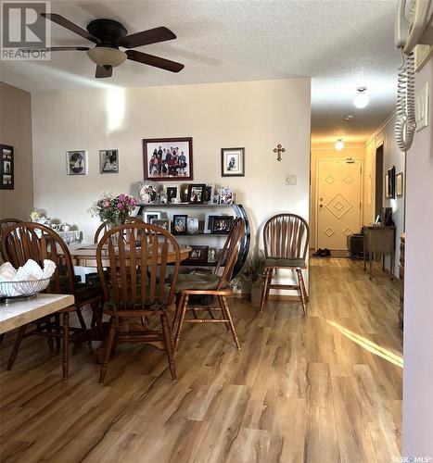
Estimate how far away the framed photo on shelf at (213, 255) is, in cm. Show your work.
Opposite edges: (213, 247), (213, 263)
True span ≈ 17.9 cm
Span in the image = 263 - 247 = 16 px
Focal length ≈ 410 px
Depth = focal length * true span / span in the image = 410 * 17.9 / 16 = 458.7 cm
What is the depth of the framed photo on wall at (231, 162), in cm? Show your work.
Opposite edges: (232, 147), (232, 176)
True span ≈ 31.6 cm
Span in the image = 176 - 147 = 29 px
Depth = focal length * true span / span in the image = 410 * 31.6 / 29 = 446.8 cm
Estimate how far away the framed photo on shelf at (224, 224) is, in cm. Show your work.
Opposite edges: (212, 224), (232, 224)
True span ≈ 22.0 cm
Span in the image = 232 - 212 = 20 px
Depth = focal length * true span / span in the image = 410 * 22.0 / 20 = 451.0 cm
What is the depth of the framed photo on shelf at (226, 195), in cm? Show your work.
Opposite edges: (227, 186), (227, 204)
True span ≈ 19.2 cm
Span in the image = 204 - 186 = 18 px
Depth = focal length * true span / span in the image = 410 * 19.2 / 18 = 437.3 cm
